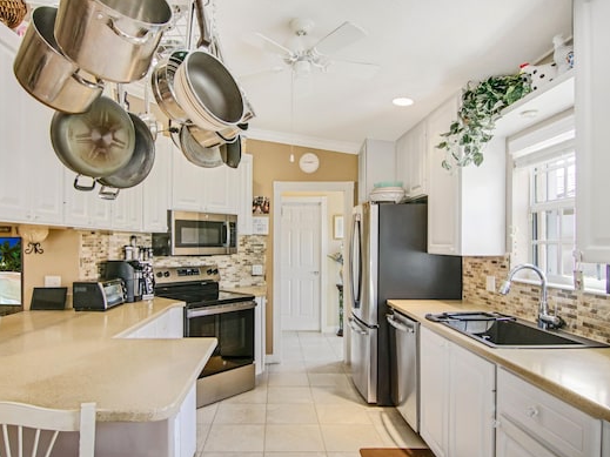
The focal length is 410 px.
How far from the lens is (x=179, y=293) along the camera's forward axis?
361 centimetres

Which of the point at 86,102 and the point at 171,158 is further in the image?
the point at 171,158

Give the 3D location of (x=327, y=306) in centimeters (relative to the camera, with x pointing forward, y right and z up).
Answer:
(609, 32, -115)

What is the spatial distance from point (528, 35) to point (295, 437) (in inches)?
107

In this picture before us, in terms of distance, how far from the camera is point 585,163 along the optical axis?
1643 millimetres

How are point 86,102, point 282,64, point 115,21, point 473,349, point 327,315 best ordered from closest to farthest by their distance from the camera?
point 115,21 < point 86,102 < point 473,349 < point 282,64 < point 327,315

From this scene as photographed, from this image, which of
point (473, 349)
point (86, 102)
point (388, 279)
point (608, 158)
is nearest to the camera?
point (86, 102)

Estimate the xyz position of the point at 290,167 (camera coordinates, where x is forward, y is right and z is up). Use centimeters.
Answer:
(448, -16, 67)

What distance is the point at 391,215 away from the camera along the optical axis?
3.37 meters

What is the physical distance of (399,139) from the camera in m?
4.12

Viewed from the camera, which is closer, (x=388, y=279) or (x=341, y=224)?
(x=388, y=279)

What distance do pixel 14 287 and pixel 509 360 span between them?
2965 millimetres

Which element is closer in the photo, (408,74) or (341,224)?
(408,74)

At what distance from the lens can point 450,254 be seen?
2.89 metres

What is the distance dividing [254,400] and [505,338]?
1980 mm

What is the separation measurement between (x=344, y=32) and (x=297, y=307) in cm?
471

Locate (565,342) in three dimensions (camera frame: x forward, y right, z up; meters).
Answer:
(2.01, 1.23, -0.54)

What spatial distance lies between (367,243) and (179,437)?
206 cm

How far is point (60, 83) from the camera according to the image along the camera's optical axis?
115 cm

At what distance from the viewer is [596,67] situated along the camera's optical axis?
1.59 metres

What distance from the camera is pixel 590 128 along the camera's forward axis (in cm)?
161

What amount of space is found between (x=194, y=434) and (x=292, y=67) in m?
2.22

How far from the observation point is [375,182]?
4169 millimetres
